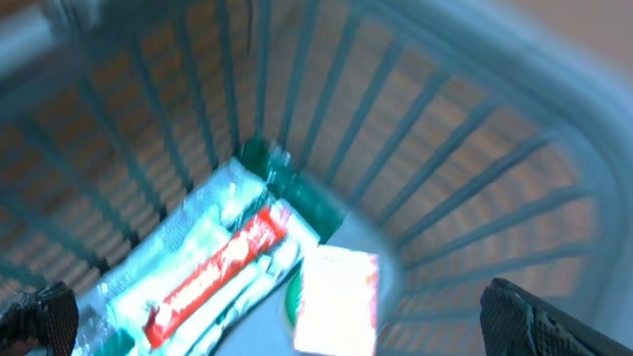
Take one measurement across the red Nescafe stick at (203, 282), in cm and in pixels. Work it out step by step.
Physical span ≈ 17.5 cm
Opposite edges: (145, 334), (287, 210)
Span in pixels = √((287 - 145)² + (334 - 210)²) = 189 px
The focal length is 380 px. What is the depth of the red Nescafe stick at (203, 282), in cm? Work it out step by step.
Distance = focal length · physical span / span in pixels = 380 · 17.5 / 189 = 35.2 cm
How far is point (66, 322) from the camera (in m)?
0.09
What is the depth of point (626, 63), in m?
0.37
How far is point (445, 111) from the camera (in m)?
0.24
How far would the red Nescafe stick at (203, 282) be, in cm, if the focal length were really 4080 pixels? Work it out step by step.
Distance = focal length · physical span / span in pixels = 4080 · 17.5 / 189 = 377.8 cm
